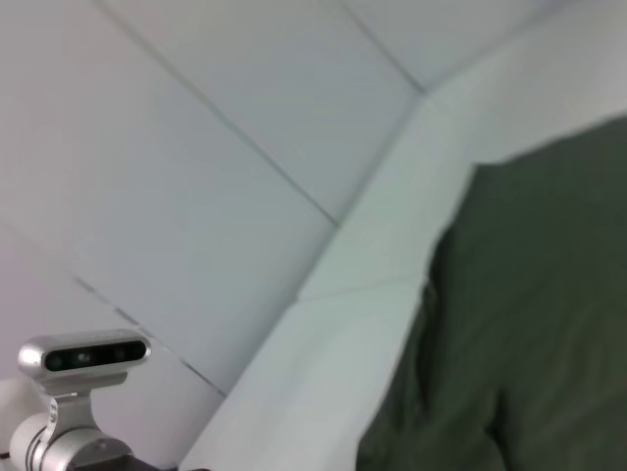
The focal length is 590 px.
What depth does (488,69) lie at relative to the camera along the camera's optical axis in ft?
3.732

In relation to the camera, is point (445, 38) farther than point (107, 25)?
Yes

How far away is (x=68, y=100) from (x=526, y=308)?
2.720 feet

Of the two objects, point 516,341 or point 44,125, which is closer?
point 516,341

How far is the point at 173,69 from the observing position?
110.8cm

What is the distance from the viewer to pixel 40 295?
3.206 ft

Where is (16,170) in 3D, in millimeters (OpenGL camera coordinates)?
(-491, 110, -973)

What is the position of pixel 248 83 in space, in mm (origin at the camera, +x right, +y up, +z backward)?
(-139, 303, -1171)

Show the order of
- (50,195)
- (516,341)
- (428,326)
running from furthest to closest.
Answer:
(50,195) → (428,326) → (516,341)

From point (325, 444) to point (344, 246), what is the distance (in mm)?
475

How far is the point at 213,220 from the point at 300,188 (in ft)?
0.632

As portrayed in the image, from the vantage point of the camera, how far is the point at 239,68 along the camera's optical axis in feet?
3.828

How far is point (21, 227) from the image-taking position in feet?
3.188

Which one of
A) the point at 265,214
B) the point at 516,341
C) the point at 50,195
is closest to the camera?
the point at 516,341

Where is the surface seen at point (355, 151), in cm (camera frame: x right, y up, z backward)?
(7.7, 18.4, -126.3)

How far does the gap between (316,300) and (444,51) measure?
24.79 inches

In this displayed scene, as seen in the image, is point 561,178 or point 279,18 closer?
point 561,178

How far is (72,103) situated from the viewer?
1020 mm

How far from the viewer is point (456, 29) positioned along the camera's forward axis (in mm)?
1217

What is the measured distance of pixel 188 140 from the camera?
3.630ft

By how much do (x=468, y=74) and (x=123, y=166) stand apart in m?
0.700

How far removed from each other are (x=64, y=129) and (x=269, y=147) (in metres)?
0.372

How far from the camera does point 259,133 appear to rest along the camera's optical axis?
1.171 metres
